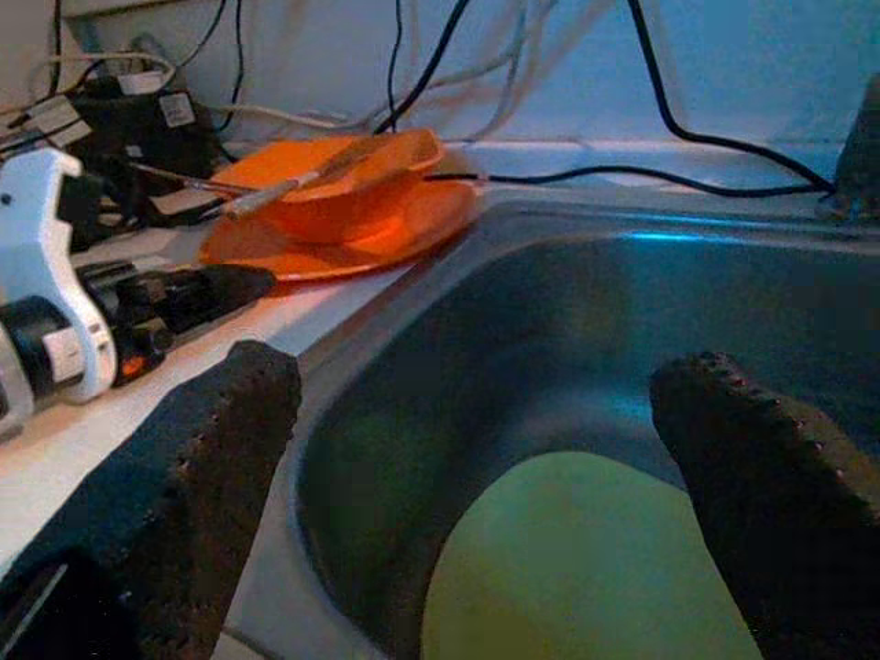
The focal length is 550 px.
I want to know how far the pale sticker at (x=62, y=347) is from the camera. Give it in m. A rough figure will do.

Approximately 0.25 meters.

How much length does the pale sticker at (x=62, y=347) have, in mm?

Approximately 23 millimeters.

